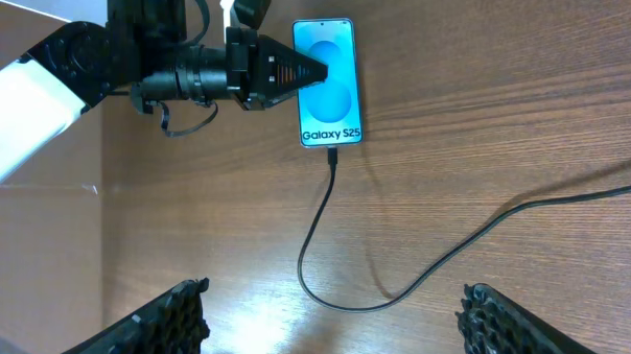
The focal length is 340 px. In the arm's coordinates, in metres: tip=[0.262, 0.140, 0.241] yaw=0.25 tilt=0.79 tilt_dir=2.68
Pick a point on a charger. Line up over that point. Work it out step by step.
Charger: pixel (332, 160)
Spot straight below the gripper: (504, 229)
Offset right in the image ~ -0.183 m
Offset up in the image ~ 0.071 m
Image right, in the arm's axes = (cos(yaw), sin(yaw)) = (cos(0.25), sin(0.25)) = (0.969, 0.247)
Image up, in the arm's axes = (-sin(yaw), cos(yaw)) = (-0.247, 0.969)
Move = offset right * image right + offset up * image up = -0.183 * (0.969, 0.247) + 0.071 * (-0.247, 0.969) = (-0.195, 0.024) m
Target = tip + move = (0.262, 0.140) + (-0.195, 0.024) = (0.067, 0.164) m
Distance to move = sqrt((-0.195)**2 + 0.024**2) = 0.196 m
Lined up before the move (within 0.02 m)? 0.196 >= 0.02, so no
